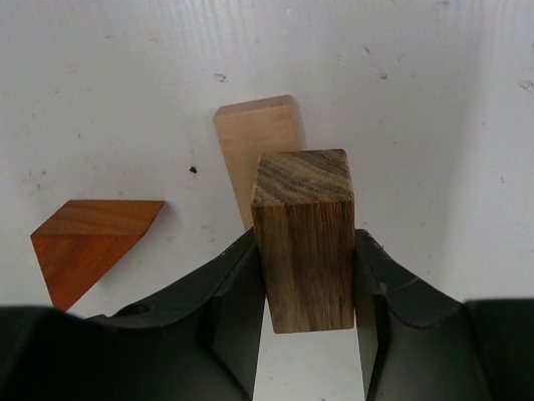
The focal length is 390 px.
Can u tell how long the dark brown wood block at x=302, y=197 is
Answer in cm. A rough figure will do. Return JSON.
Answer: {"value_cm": 6}
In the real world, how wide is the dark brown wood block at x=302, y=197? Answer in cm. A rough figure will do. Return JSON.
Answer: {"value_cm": 3}
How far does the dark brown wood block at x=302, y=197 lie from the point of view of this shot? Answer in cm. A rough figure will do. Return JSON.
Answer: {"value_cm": 11}
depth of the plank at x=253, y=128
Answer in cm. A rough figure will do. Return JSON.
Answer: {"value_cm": 15}
